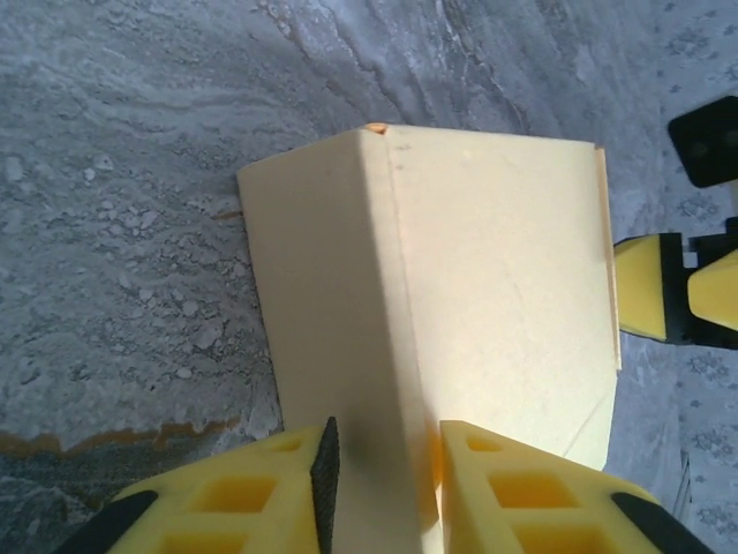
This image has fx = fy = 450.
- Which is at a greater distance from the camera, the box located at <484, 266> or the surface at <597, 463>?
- The surface at <597, 463>, by depth.
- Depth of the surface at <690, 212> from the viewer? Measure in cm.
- 63.1 cm.
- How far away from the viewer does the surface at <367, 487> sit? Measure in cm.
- That's 9.6 cm.
